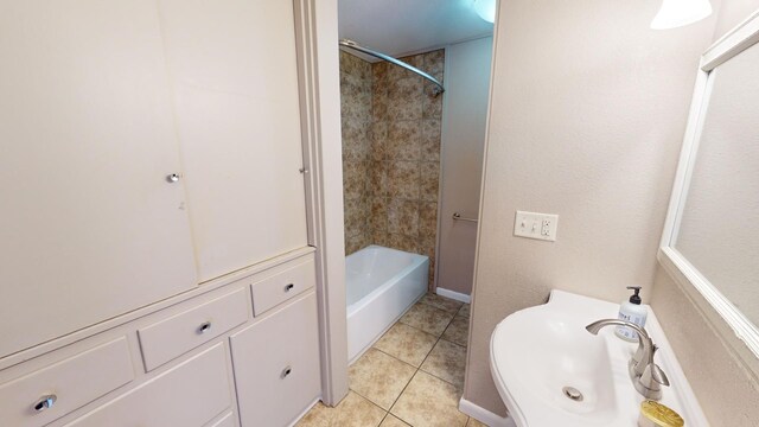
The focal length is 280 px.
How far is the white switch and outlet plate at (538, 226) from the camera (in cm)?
119.5
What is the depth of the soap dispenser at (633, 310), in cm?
89.6
